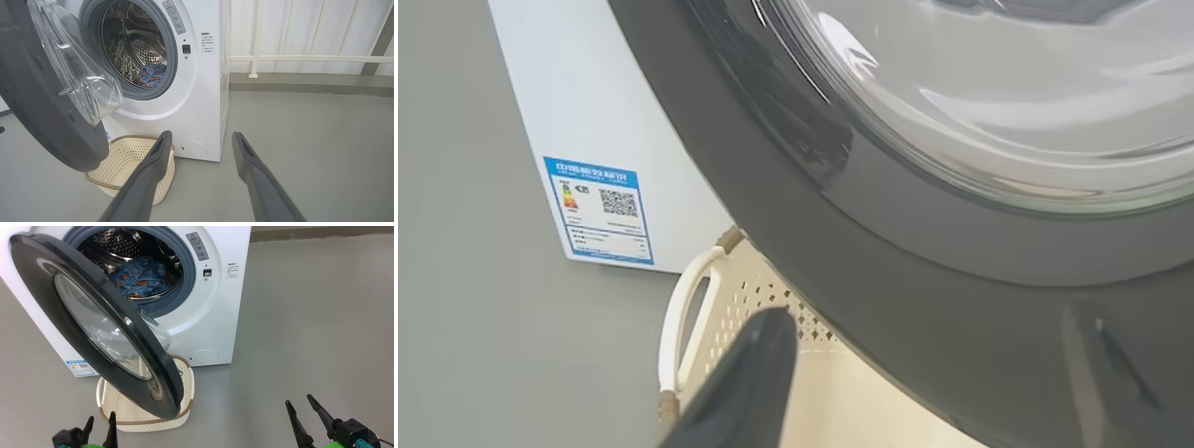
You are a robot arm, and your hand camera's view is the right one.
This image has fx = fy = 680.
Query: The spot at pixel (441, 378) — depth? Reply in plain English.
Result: It's roughly 55.3 cm from the lens.
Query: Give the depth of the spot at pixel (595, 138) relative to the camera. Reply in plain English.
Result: Depth: 51.1 cm.
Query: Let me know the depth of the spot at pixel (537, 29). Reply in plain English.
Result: Approximately 45.2 cm.
